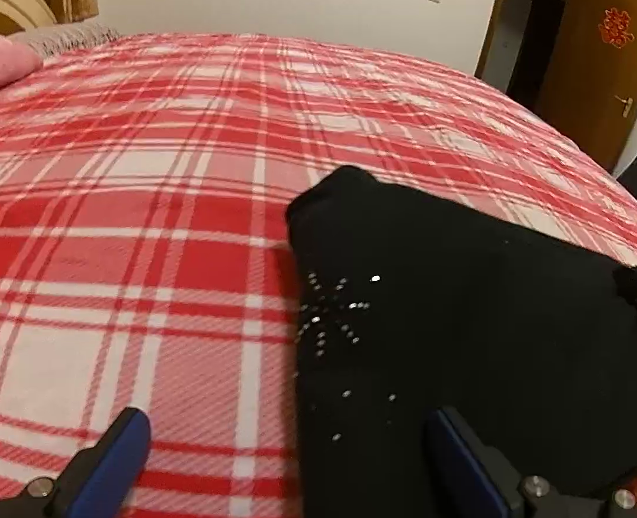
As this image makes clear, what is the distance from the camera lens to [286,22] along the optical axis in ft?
5.61

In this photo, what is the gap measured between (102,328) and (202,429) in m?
0.06

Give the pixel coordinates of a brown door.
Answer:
(603, 59)

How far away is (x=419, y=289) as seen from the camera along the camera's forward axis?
0.14 meters

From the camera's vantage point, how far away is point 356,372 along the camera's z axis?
0.12m

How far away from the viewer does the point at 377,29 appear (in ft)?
6.21

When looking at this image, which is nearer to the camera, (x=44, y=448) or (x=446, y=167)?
(x=44, y=448)

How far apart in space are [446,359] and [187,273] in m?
0.12

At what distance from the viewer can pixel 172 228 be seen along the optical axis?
18.0 cm

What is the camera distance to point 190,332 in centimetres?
13.6

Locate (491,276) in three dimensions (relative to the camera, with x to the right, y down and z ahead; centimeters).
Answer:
(7.7, 0.6, 14.7)

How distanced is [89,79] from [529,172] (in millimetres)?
681

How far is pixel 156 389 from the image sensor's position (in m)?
0.12

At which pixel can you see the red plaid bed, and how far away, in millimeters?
(91, 265), 151 millimeters

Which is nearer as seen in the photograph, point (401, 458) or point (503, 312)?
point (401, 458)

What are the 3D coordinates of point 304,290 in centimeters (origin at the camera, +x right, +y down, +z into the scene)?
(-0.6, 1.2, 14.1)

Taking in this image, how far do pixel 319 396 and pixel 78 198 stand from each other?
0.19m

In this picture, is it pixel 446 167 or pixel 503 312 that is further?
pixel 446 167

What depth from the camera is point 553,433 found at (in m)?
0.10
